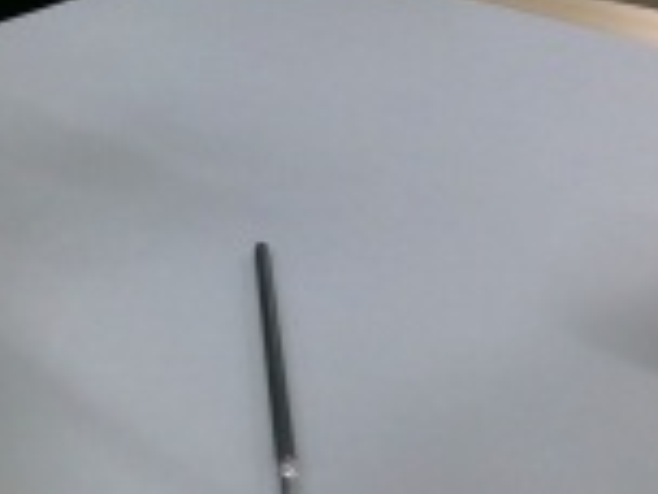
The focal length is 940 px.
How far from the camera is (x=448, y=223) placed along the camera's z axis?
37.0cm

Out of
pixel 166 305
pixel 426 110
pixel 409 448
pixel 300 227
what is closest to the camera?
pixel 409 448

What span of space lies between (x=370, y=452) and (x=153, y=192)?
18.1 centimetres

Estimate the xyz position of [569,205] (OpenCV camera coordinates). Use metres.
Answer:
(0.094, -0.017, 0.375)

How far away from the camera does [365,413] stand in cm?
28.7

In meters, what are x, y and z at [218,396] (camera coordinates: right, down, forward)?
(-0.035, 0.046, 0.297)

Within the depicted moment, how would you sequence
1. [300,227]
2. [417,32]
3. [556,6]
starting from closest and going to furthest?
[300,227]
[417,32]
[556,6]

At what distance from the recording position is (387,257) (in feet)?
1.161

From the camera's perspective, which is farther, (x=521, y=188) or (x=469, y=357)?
(x=521, y=188)

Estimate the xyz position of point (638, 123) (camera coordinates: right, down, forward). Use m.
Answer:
(0.139, -0.056, 0.428)

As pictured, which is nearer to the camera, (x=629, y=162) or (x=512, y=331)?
(x=512, y=331)

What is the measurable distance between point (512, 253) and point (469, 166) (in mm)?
69

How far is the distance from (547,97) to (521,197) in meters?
0.097

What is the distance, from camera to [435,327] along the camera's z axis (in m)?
0.318

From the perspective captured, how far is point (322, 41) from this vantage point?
539 mm

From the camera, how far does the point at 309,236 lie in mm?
371

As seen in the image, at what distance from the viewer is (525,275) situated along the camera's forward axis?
0.339 meters

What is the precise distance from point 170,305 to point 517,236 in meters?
0.132

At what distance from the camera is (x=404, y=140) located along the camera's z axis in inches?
16.92

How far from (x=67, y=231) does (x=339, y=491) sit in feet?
0.596

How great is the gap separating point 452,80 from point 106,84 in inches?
7.44

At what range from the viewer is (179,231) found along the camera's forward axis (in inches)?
14.94
